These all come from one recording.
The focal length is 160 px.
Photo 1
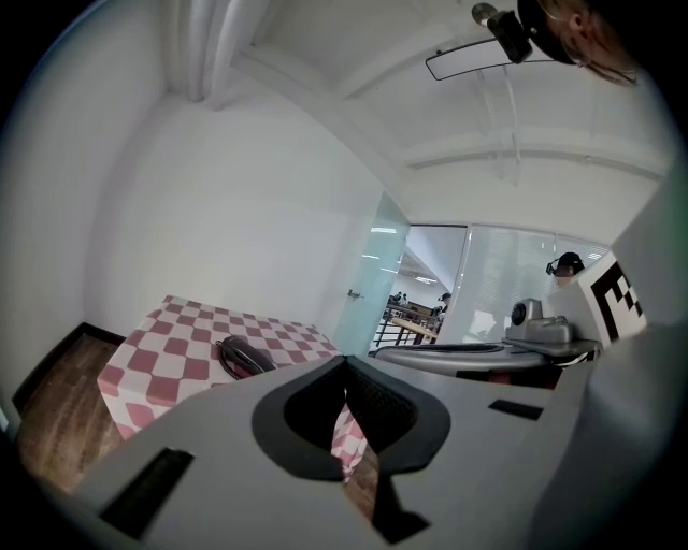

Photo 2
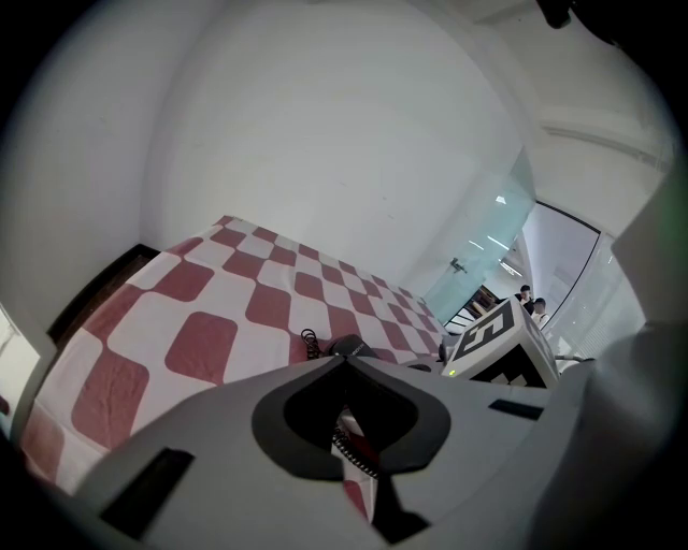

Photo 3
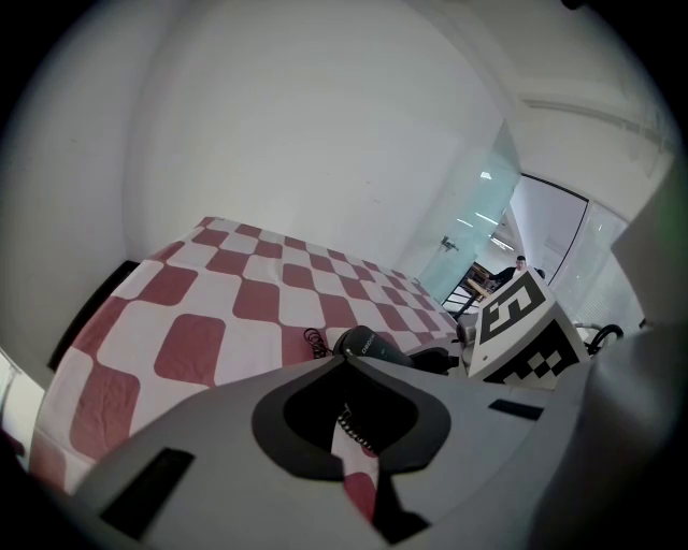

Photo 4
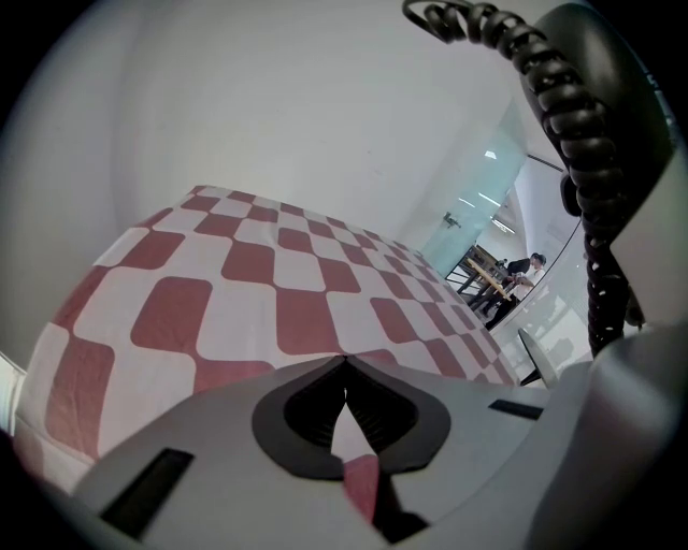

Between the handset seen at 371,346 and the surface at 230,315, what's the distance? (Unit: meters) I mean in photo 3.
Roughly 0.18 m.
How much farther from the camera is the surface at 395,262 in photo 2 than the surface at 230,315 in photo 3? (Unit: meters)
1.08 m.
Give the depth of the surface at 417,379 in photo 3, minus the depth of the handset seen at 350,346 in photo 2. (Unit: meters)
-0.11 m.
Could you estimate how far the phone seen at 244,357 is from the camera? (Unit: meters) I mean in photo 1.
Roughly 0.38 m.
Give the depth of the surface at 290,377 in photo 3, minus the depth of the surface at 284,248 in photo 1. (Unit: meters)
-1.32 m.
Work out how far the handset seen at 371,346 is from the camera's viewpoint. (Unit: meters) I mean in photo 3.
Roughly 0.16 m.
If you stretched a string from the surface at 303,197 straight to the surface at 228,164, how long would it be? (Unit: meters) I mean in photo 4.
Roughly 0.46 m.
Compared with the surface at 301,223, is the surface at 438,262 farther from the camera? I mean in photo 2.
Yes.
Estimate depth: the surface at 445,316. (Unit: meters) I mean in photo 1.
Roughly 1.78 m.
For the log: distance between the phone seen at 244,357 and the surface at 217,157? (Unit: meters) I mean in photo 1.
Roughly 1.40 m.
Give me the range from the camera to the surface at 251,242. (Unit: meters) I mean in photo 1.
Roughly 1.20 m.
